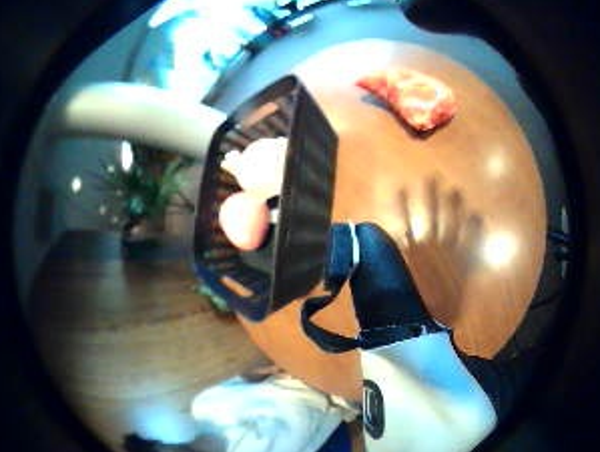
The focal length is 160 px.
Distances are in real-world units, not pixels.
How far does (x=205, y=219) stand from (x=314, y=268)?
0.961 feet

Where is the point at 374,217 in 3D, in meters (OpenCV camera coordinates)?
(0.115, -0.012, 0.233)

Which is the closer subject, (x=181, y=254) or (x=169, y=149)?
(x=169, y=149)

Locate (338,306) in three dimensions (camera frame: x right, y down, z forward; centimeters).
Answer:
(6.8, 13.5, 24.6)

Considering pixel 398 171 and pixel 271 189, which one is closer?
pixel 398 171

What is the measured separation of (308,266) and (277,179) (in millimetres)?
156

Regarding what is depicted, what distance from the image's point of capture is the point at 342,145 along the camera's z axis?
10.74 inches

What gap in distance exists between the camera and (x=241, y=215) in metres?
0.296

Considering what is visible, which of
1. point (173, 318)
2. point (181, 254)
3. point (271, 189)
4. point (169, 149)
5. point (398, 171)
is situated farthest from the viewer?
point (181, 254)

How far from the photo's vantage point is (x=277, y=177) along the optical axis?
0.266m

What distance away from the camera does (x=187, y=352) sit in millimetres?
568

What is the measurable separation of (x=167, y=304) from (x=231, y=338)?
0.632 metres

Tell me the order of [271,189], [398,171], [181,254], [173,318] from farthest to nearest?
[181,254] > [173,318] > [271,189] > [398,171]

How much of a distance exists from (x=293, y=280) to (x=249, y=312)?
0.248 ft

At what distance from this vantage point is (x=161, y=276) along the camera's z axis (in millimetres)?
1210

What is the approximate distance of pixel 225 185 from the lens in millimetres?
389

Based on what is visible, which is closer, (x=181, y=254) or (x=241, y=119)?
(x=241, y=119)

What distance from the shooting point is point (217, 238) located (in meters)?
0.375

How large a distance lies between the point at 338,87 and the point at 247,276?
488 mm

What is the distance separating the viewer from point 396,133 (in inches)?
8.52

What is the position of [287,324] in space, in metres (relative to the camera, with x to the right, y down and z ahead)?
(-0.019, 0.214, 0.304)

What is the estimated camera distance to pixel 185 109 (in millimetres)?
920

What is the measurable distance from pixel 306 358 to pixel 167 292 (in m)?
1.444
